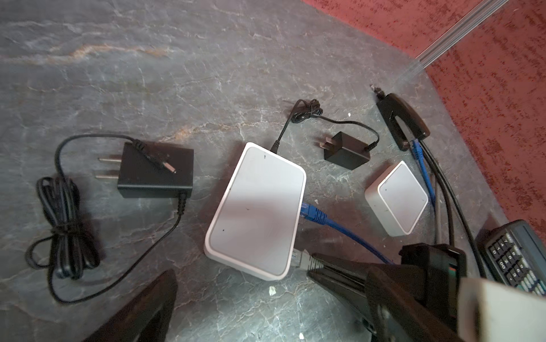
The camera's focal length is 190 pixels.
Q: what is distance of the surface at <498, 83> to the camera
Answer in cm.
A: Maybe 52.6 cm.
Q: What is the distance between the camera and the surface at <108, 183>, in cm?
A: It's about 15.0 cm away.
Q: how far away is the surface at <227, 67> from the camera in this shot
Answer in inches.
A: The depth is 9.9 in.
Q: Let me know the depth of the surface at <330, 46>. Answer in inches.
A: The depth is 15.8 in.
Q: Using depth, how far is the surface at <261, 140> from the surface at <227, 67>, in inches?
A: Best guess: 4.1 in.
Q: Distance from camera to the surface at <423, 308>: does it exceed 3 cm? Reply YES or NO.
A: YES
